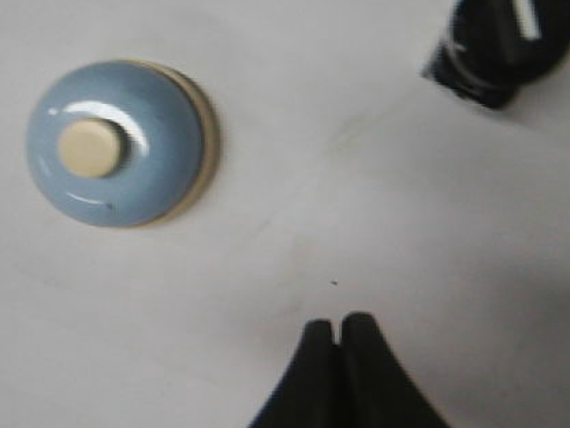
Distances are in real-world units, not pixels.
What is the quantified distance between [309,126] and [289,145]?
0.42 inches

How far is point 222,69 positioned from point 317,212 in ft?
0.212

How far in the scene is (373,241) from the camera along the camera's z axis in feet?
0.835

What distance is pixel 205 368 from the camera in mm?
266

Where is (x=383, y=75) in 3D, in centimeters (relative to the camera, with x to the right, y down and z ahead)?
(3.7, -5.1, 24.7)

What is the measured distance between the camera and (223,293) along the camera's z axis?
0.262m

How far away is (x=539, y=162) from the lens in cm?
24.6

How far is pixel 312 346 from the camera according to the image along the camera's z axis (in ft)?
0.333

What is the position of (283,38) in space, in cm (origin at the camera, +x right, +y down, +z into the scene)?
(-0.1, -6.5, 24.9)

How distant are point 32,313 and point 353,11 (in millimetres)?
167

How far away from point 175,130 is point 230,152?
0.032 m

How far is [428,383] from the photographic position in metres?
0.259

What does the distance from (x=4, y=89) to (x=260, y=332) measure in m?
0.132

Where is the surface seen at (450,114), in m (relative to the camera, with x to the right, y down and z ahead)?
(0.062, -0.037, 0.246)

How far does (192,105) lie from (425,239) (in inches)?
3.92

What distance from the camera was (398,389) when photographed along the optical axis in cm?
8.8

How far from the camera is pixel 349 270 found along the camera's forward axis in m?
0.257

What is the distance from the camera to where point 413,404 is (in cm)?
8.5
